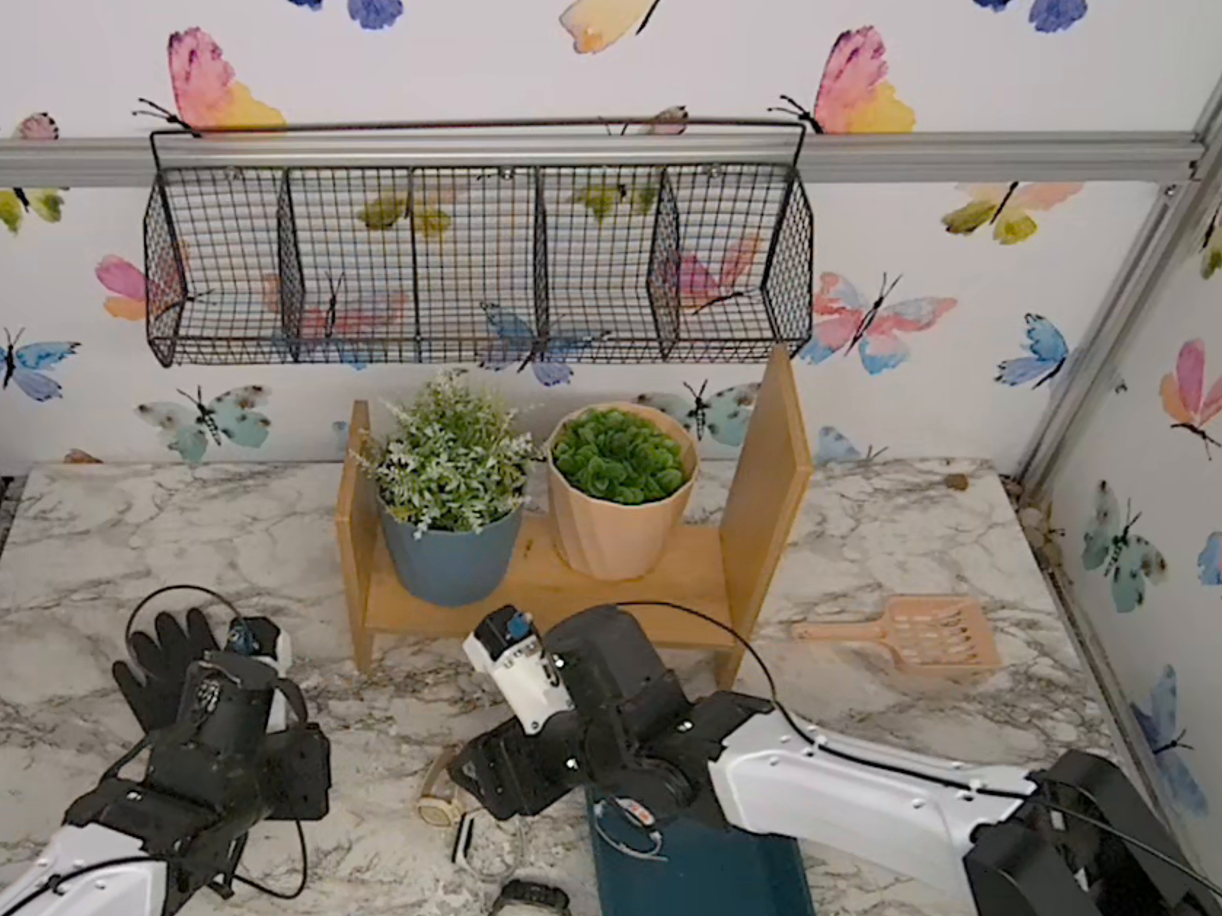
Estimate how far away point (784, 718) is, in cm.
65.5
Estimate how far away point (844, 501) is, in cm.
121.6
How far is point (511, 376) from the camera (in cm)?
119.0
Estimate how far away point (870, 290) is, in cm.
109.7
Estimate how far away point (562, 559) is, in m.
1.05
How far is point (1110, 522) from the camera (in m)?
1.14
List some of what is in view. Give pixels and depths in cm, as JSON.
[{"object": "black digital watch", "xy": [535, 890], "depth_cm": 87.4}, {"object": "pink plant pot", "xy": [621, 475], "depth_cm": 97.7}, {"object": "green leafy plant", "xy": [447, 463], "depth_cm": 90.6}, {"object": "blue plant pot", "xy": [458, 568], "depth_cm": 104.4}, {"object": "green moss plant", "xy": [615, 455], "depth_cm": 98.1}]
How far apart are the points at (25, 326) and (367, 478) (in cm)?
43.6
